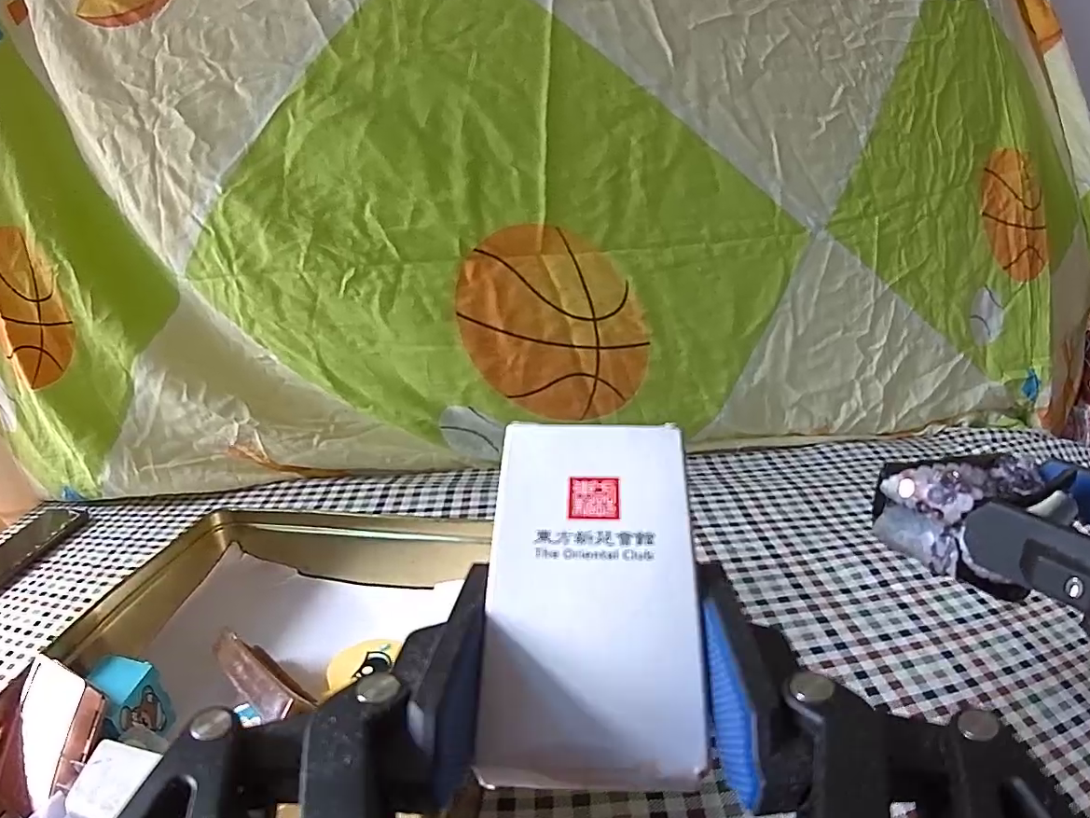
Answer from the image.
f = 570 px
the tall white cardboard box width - 40 millimeters.
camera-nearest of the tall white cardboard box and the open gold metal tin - The tall white cardboard box.
